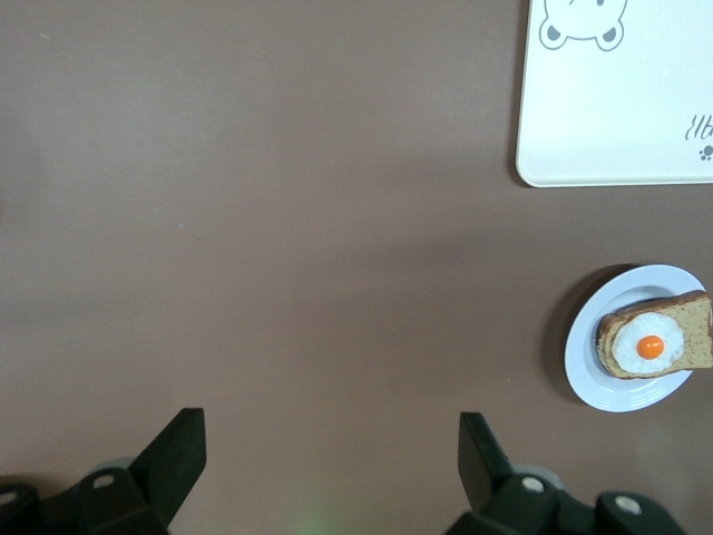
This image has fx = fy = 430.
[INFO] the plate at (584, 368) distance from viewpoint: 0.592 metres
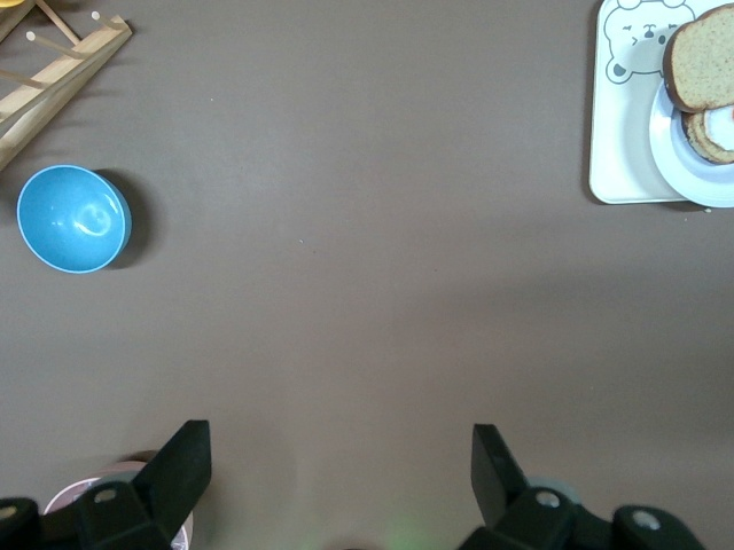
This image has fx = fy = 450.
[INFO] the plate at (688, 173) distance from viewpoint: 0.600 metres
